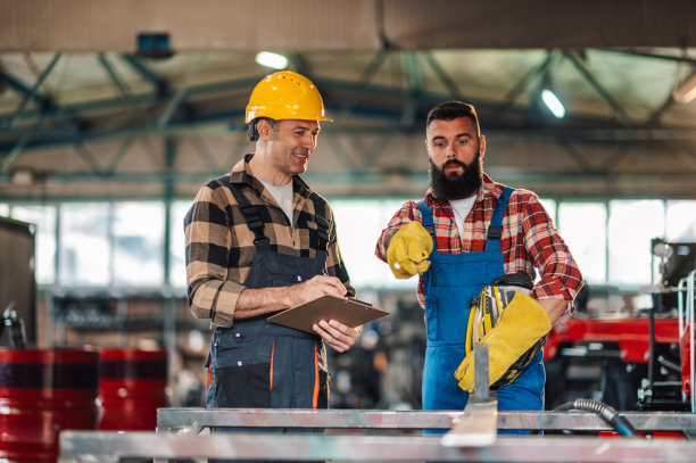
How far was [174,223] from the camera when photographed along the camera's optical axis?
19.4 m

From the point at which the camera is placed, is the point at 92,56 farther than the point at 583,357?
Yes

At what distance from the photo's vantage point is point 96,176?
1884cm

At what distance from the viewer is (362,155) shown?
18.9 m

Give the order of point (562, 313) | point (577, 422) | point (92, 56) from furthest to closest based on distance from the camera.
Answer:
point (92, 56) > point (562, 313) > point (577, 422)

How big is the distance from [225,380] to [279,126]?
1.05 m

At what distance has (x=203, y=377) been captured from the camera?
18266mm

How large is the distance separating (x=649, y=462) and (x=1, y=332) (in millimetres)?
4840

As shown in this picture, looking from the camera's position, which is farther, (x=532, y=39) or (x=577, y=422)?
(x=532, y=39)

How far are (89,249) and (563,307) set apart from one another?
58.4 ft

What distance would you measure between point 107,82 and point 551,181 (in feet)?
31.5

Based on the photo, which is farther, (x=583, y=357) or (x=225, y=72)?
(x=225, y=72)

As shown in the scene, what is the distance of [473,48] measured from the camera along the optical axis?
25.4 ft

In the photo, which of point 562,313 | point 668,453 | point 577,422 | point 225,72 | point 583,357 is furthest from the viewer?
point 225,72

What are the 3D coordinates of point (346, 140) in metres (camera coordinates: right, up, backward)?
(-0.04, 2.06, -19.02)

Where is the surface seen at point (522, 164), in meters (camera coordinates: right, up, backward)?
(3.86, 1.48, -18.56)

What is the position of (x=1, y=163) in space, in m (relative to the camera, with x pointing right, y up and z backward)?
(-6.74, 1.33, -16.34)

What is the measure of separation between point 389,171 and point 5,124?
783cm

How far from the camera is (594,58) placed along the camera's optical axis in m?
12.8

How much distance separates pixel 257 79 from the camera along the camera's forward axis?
1797 cm

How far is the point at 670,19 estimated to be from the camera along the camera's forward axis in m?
7.50

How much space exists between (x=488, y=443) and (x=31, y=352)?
3.61 m

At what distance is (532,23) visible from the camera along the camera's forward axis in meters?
7.65
